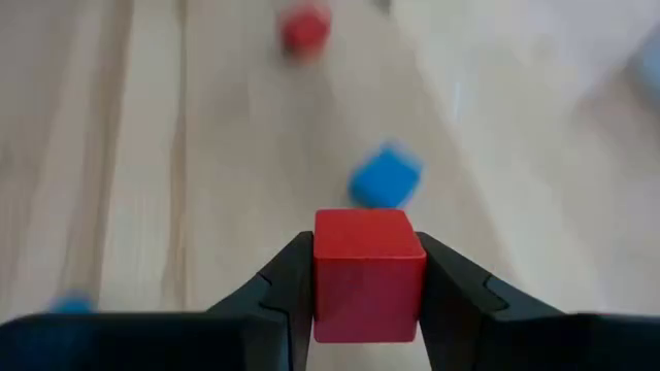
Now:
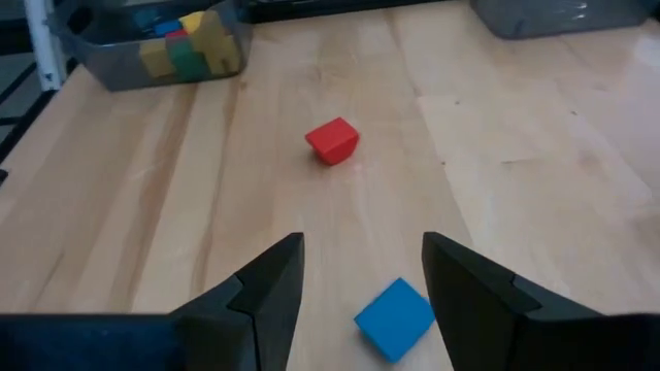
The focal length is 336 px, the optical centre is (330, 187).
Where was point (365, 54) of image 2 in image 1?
out of view
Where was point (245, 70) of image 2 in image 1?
out of view
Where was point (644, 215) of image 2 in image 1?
[585, 94]
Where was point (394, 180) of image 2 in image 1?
[369, 69]
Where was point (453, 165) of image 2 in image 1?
[424, 54]
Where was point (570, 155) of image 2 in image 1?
[527, 45]
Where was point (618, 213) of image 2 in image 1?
[566, 93]
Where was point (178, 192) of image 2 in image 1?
[138, 87]
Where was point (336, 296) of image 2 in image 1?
[326, 173]
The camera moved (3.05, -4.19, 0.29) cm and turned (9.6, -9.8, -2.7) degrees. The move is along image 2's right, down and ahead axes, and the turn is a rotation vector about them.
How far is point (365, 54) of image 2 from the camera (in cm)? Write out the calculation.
Same point in image 1: out of view, so can't triangulate
Depth by eye ≈ 39.9 cm
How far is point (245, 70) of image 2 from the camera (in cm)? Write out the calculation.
Same point in image 1: out of view, so can't triangulate
Depth by eye ≈ 40.0 cm
